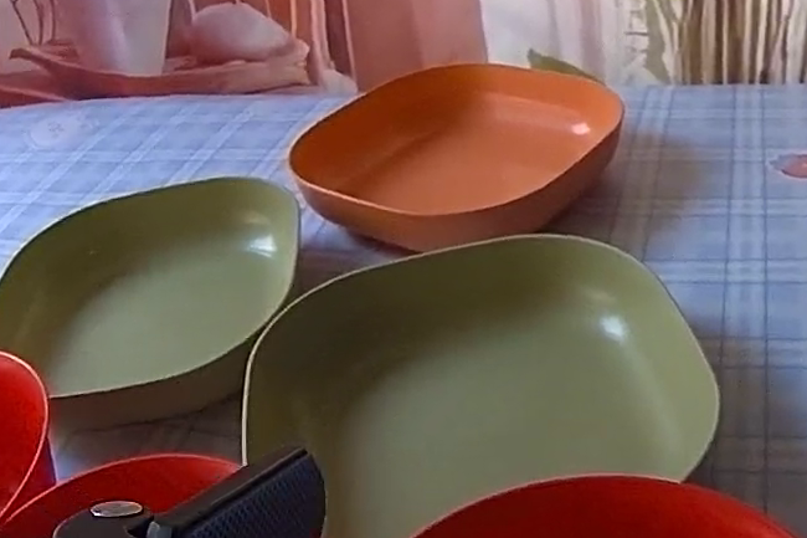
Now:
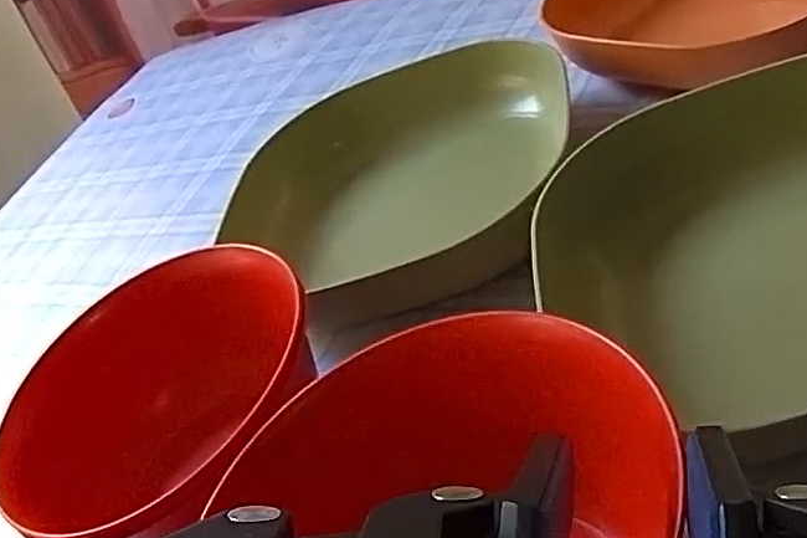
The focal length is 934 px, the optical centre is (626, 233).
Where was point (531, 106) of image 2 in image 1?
[267, 244]
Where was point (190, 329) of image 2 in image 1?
out of view
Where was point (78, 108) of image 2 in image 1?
out of view
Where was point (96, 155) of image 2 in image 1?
out of view
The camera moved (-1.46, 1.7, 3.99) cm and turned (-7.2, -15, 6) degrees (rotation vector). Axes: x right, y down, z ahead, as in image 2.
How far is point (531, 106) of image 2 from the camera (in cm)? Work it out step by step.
Match in image 1: (267, 244)
Lens distortion: too large to triangulate
Depth by eye ≈ 37.0 cm
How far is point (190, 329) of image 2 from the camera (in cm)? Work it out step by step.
Match in image 1: out of view, so can't triangulate
Depth by eye ≈ 29.0 cm
